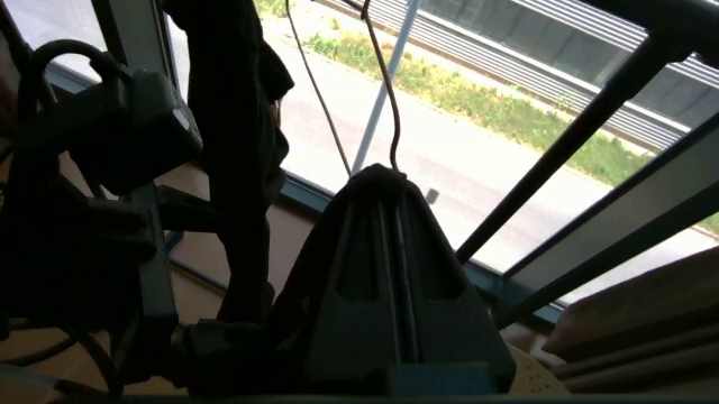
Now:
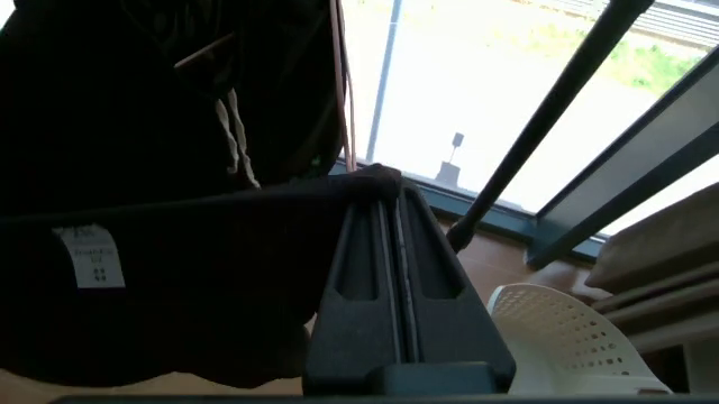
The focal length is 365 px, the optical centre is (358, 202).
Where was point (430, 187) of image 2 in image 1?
hidden
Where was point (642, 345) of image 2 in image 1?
out of view
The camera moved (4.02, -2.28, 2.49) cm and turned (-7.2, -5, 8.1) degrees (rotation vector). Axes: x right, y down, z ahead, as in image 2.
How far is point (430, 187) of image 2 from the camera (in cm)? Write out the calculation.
Match in image 1: hidden, so can't triangulate
Depth by eye ≈ 140.0 cm
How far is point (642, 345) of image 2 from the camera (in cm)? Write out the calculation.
Match in image 1: out of view, so can't triangulate
Depth by eye ≈ 109.8 cm
